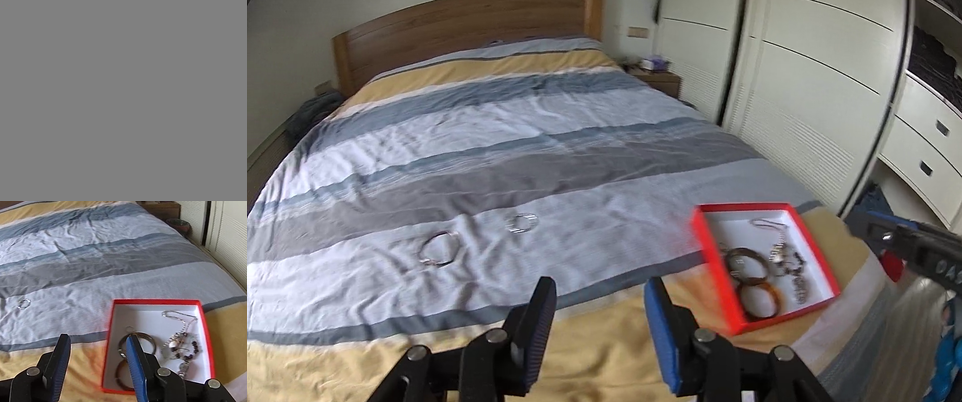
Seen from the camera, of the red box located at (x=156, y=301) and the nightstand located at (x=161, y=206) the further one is the nightstand.
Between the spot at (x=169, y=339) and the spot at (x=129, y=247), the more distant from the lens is the spot at (x=129, y=247).
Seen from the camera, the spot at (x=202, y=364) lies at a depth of 31.5 centimetres.
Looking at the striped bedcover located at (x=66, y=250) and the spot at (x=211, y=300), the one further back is the striped bedcover located at (x=66, y=250).
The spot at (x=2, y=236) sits 90.1 centimetres from the camera.
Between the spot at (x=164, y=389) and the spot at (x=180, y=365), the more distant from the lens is the spot at (x=180, y=365).
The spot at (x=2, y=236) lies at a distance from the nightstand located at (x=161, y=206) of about 147.5 centimetres.
